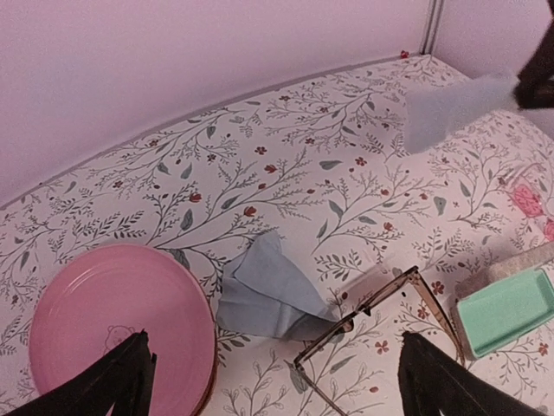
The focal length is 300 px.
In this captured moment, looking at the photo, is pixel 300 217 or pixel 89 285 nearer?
pixel 89 285

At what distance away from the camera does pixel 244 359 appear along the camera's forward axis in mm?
244

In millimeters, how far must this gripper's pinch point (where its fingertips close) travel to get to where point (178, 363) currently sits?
180

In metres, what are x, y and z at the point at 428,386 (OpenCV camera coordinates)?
(0.050, 0.059, 0.073)

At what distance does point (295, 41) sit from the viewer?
51.0 cm

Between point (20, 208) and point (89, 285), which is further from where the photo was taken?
point (20, 208)

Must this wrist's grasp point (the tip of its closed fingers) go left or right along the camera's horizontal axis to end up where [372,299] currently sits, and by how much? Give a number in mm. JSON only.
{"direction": "right", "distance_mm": 85}

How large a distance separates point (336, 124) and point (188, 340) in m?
0.37

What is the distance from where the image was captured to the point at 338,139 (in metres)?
0.43

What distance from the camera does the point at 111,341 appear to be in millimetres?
233

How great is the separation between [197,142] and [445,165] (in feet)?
1.24

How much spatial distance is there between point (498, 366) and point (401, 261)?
6.55 inches

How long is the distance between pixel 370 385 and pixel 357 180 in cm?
24.7

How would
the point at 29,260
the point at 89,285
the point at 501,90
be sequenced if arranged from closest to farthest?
the point at 501,90
the point at 89,285
the point at 29,260

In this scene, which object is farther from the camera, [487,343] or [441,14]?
[441,14]

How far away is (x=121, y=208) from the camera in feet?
1.17

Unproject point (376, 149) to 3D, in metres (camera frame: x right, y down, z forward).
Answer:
(0.151, -0.080, 0.414)

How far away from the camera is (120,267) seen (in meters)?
0.27

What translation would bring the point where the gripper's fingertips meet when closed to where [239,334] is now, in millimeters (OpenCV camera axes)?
(-33, 71, 166)

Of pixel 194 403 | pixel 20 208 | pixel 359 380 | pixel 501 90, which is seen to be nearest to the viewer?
pixel 501 90

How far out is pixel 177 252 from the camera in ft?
1.04

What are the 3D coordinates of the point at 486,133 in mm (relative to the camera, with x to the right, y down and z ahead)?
(399, -133, 448)

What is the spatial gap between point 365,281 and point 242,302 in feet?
0.42

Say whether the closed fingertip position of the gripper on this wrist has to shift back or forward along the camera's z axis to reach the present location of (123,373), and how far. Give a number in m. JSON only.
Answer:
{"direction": "back", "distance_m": 0.019}

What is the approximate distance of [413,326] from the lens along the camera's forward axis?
0.26 metres

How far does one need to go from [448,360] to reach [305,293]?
8.05 inches

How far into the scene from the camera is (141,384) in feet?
0.28
